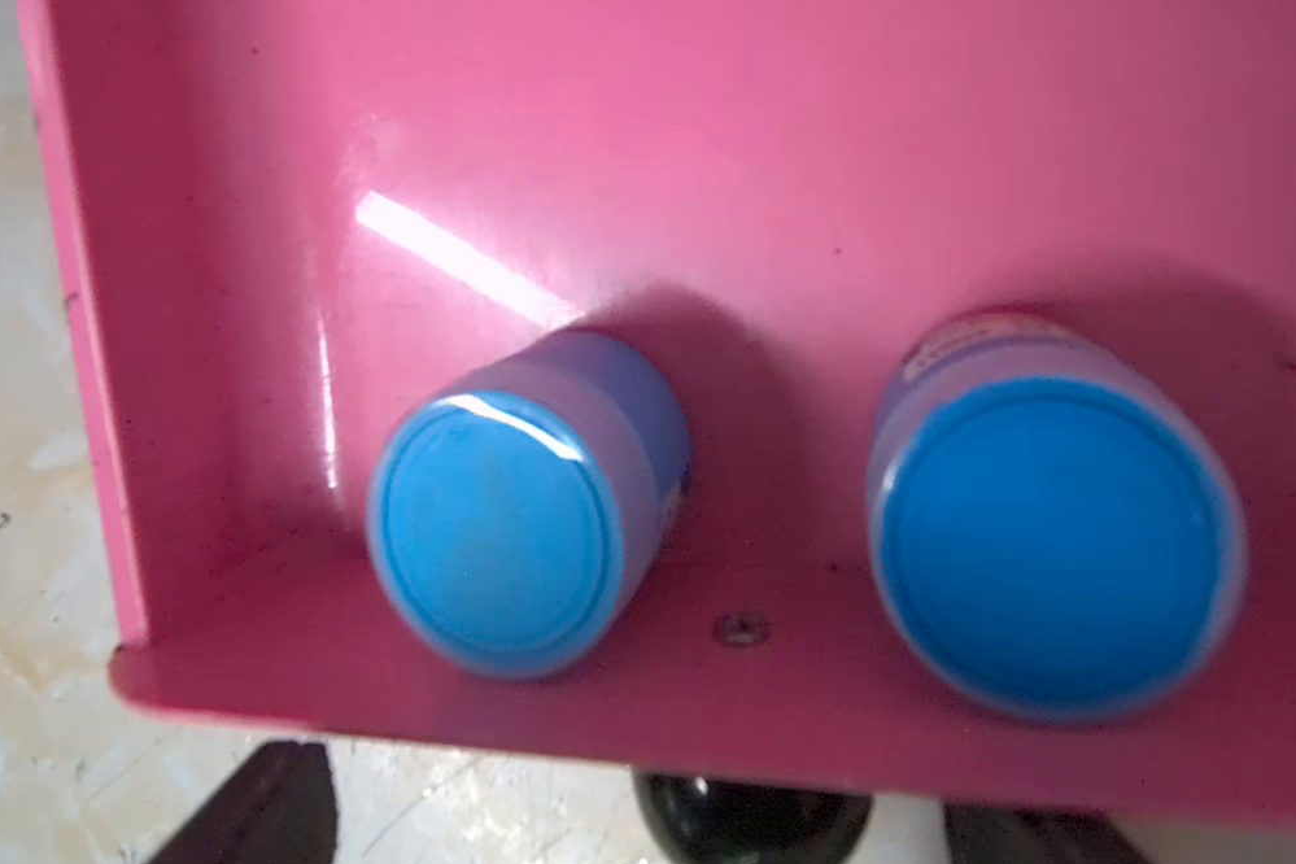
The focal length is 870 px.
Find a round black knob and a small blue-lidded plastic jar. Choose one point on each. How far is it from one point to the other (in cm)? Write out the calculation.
Round black knob: pixel (762, 842), depth ≈ 10.2 cm
Small blue-lidded plastic jar: pixel (528, 479), depth ≈ 9.7 cm
Gap in the image plane ≈ 4.9 cm
Depth gap = 10.2 - 9.7 = 0.5 cm
Distance = √(gap in the image plane² + depth gap²) = √(4.9² + 0.5²) = 4.9 cm
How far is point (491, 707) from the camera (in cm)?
9.8
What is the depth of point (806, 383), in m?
0.12
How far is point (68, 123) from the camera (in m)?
0.11
